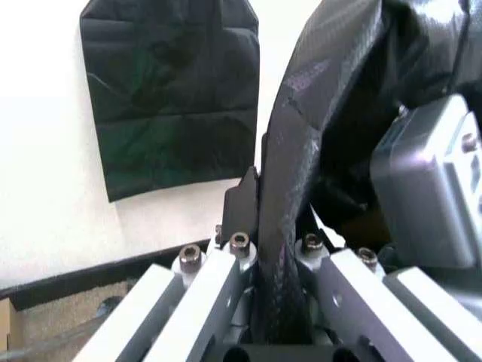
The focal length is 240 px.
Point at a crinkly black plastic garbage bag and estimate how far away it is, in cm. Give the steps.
Position in the image: (173, 64)
Opposite edges: (91, 101), (258, 80)
Apparent span = √((258 − 91)² + (101 − 80)²) = 168 px
Actual span ≈ 30.7 cm
Depth = focal length × actual span / apparent span = 240 × 30.7 / 168 = 43.9 cm
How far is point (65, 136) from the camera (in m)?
0.430
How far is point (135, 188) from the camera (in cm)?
47.8
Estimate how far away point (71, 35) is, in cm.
37.9
